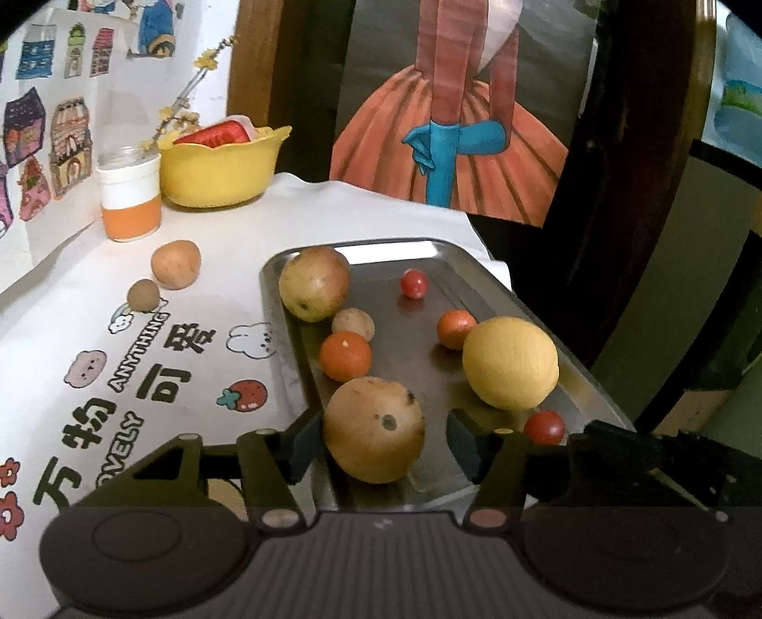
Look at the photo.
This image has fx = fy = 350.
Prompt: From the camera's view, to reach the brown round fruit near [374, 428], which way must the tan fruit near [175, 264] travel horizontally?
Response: right

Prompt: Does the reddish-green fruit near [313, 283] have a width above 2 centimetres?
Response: Yes

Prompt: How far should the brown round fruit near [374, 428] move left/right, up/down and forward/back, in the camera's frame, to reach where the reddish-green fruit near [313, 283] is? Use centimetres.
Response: left by 4.4, then up by 7.1, then forward by 10.1

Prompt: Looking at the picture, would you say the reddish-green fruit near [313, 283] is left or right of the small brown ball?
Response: right

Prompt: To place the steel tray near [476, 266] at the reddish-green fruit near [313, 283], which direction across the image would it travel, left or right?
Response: left

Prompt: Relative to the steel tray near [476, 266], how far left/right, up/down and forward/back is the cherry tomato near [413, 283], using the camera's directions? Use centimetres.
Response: left by 6.7, then down by 2.4, then back by 4.4

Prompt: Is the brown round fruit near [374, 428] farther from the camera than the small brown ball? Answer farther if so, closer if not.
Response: closer

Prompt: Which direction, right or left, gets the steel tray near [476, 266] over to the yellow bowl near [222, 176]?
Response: left

